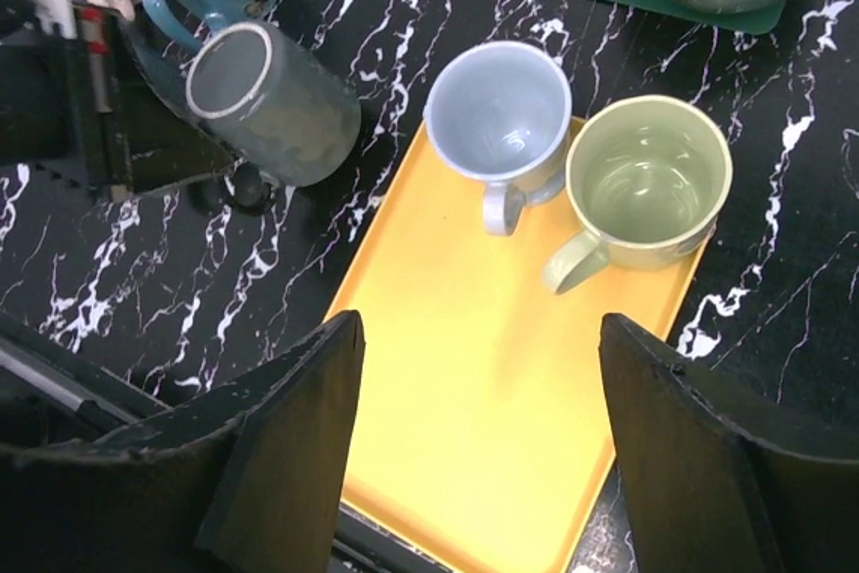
If the green mug at pixel x=650, y=184 were mistakenly moved to exactly where the light blue mug at pixel x=497, y=125 is, would it shift to the left or right?
Left
If this photo were mirrored by mistake, on which side of the light blue mug at pixel x=497, y=125 would the green mug at pixel x=650, y=184 appear, right or left?
Left
